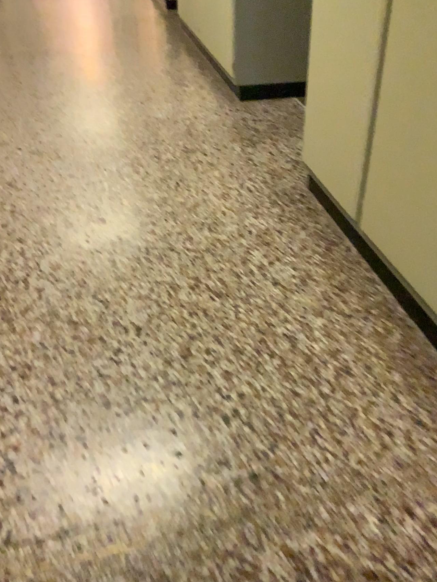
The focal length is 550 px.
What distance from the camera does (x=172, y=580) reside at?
1.17 m

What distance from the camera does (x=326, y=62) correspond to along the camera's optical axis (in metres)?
2.08

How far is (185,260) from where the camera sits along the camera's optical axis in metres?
2.18

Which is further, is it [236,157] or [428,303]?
[236,157]

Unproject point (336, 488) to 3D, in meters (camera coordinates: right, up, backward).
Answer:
(0.29, -0.48, -1.34)

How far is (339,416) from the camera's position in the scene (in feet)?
4.97

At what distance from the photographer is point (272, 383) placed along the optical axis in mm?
1623

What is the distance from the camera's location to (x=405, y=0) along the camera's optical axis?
151 cm

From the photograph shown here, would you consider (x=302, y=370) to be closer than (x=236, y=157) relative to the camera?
Yes

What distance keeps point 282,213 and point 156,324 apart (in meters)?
0.89

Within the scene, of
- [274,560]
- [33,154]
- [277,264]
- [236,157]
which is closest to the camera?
[274,560]

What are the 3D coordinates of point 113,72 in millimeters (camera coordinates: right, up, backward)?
(-878, 1819, -4543)

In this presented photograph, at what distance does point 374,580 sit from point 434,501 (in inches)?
10.1

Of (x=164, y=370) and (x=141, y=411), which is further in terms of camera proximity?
(x=164, y=370)

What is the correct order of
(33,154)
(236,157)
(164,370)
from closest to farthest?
(164,370) → (236,157) → (33,154)

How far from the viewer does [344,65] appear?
6.31ft

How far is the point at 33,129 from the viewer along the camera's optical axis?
3.51 m

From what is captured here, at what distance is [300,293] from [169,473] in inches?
33.6

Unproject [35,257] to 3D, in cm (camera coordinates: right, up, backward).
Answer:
(-75, 14, -225)

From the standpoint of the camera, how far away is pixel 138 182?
9.07ft

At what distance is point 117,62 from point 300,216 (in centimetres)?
320

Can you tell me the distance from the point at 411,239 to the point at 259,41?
2.33 m

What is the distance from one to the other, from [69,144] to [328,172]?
1736 millimetres
